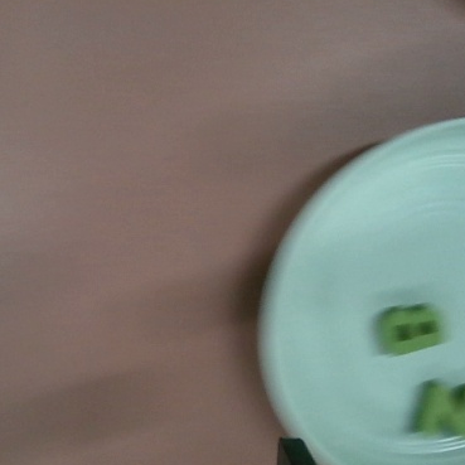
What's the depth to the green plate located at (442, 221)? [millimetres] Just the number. 241
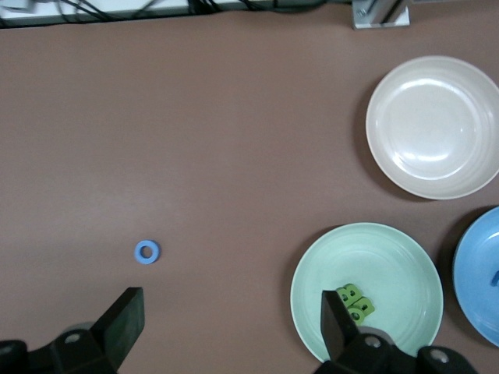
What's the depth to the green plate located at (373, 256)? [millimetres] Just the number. 406
